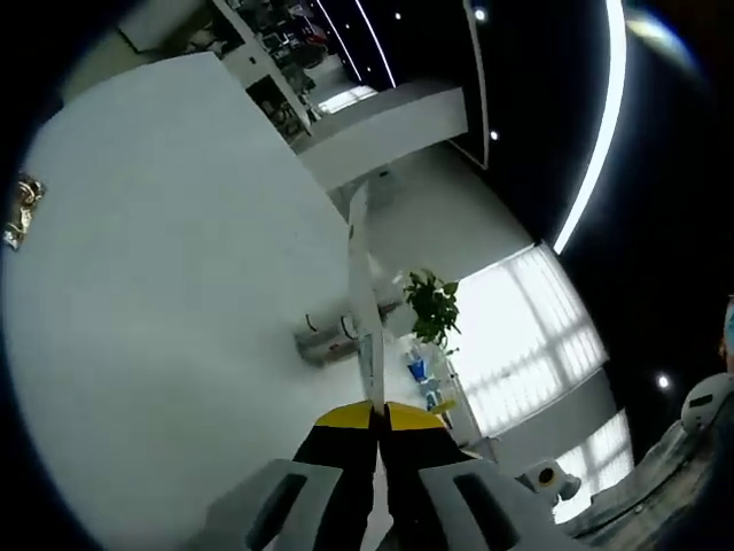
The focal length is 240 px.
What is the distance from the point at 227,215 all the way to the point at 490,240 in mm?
2884

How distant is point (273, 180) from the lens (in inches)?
20.09

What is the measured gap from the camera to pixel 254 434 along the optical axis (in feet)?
0.582

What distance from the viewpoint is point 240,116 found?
434 mm

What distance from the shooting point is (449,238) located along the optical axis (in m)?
2.808

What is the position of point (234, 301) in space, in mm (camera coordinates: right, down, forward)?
(-166, 12, 244)

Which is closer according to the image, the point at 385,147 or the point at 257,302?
the point at 257,302

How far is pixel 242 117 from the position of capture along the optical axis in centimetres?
44.5

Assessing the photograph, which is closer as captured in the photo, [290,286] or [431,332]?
[290,286]

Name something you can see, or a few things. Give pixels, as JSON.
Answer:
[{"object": "white worktop", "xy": [161, 287]}, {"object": "glaring window", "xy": [539, 344]}]

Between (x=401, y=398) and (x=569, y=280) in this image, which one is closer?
(x=401, y=398)

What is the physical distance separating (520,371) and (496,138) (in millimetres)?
2591

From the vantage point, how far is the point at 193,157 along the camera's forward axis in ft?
0.767

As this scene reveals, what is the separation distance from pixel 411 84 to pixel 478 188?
1.688m

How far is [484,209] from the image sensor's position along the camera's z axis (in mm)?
2805

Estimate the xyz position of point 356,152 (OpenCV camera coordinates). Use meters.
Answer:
(-0.248, -1.559, 2.401)

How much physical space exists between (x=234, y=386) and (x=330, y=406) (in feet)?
0.583

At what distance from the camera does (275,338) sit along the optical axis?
0.956 feet
